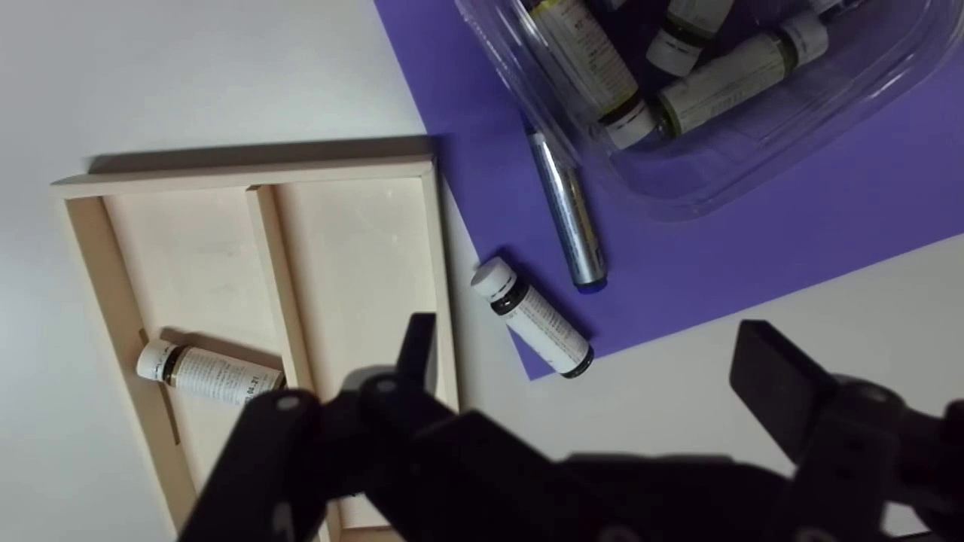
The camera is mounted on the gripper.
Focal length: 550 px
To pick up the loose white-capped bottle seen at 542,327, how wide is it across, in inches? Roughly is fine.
1in
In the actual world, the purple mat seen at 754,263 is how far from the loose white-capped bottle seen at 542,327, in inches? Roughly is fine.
5in
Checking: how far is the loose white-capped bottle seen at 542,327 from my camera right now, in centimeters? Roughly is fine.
29cm
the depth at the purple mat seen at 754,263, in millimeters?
307mm
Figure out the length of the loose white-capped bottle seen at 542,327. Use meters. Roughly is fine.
0.08m
